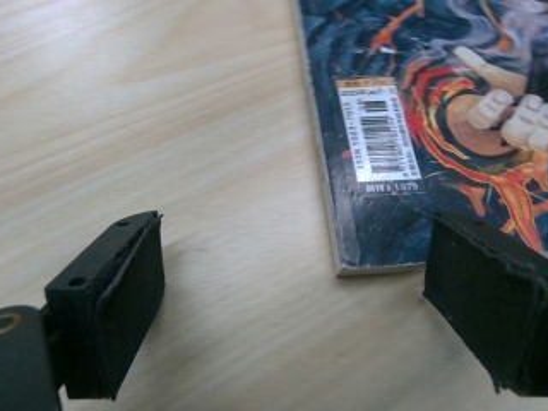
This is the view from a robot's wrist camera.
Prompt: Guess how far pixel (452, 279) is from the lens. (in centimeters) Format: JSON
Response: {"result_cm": 8}

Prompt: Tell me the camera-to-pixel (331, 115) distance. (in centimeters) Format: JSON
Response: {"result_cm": 13}

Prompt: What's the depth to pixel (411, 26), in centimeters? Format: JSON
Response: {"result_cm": 14}

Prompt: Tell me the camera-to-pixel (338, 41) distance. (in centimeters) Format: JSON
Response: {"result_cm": 14}

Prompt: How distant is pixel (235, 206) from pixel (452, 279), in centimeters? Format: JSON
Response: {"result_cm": 6}

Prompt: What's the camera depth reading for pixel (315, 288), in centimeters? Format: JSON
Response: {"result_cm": 11}

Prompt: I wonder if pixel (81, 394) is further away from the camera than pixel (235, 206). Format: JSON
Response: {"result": false}

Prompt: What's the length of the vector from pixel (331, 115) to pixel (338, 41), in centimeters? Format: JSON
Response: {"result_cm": 3}

